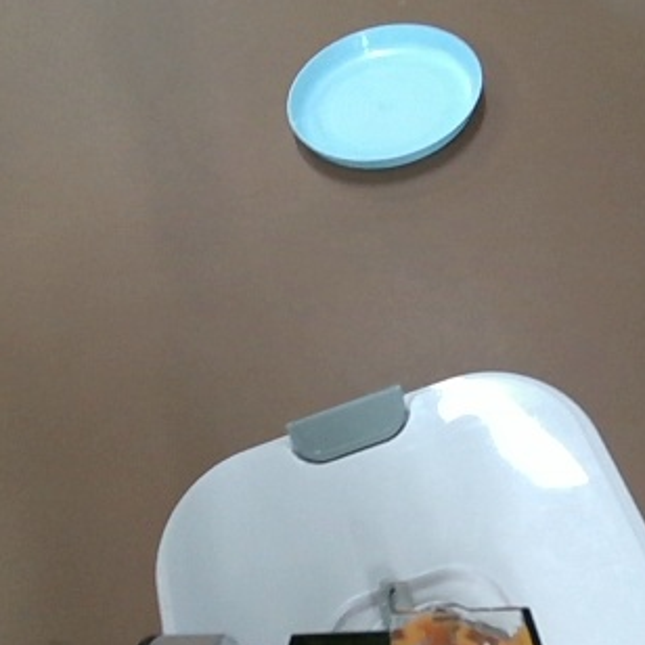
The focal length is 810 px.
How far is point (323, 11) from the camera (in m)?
0.86
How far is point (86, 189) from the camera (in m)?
0.79
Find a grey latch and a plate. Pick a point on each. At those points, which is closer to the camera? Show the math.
Grey latch: pixel (363, 424), depth ≈ 43.3 cm
Plate: pixel (390, 93), depth ≈ 77.9 cm
Comparison: 43.3 < 77.9
Closer: grey latch
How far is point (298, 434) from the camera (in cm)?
43.5
